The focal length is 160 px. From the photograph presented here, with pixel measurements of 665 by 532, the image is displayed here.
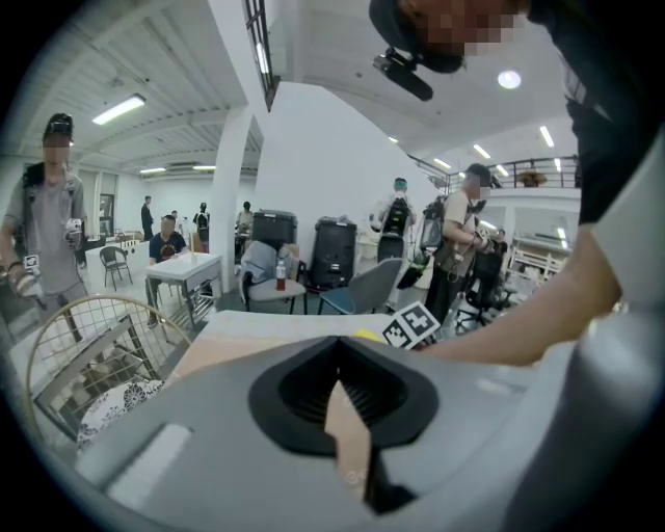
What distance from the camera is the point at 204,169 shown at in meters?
3.182

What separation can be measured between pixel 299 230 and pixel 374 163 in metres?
1.840

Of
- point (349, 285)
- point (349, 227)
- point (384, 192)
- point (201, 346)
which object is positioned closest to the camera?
point (201, 346)

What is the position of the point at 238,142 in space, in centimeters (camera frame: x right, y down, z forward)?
(-106.2, -131.0, 137.5)

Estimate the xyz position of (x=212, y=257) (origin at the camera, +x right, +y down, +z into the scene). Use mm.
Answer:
(-1280, -6, 1434)

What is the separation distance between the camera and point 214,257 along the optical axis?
1445mm

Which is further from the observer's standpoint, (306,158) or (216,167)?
(306,158)

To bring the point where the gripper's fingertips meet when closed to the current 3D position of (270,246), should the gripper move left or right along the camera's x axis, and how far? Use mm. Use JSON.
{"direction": "left", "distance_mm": 554}

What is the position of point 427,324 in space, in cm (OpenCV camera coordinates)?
(16.7, 11.7, 23.5)

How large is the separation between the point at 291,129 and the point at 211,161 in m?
2.751

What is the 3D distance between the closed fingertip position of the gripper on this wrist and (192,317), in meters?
1.612

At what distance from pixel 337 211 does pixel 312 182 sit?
2.116 ft

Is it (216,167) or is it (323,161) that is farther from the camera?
(323,161)

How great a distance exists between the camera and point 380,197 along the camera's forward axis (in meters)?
2.748

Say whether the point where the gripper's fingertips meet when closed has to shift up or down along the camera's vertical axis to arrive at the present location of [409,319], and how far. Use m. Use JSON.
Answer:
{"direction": "down", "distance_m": 0.055}

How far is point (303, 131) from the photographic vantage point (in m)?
2.185

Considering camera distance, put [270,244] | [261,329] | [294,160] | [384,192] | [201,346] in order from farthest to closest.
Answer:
[384,192] → [294,160] → [270,244] → [261,329] → [201,346]

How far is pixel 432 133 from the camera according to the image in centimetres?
463.6

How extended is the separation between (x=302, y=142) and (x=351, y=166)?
928 mm

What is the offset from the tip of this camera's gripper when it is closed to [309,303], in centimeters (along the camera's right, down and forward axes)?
(-28.1, 50.1, 170.3)

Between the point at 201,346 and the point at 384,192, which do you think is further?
the point at 384,192

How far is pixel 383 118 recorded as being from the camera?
15.528 feet

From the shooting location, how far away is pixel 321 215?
258.1 centimetres

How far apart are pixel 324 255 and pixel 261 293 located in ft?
3.616

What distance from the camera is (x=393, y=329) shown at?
0.257m

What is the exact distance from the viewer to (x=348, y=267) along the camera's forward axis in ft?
6.857

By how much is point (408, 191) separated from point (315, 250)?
2.320 m
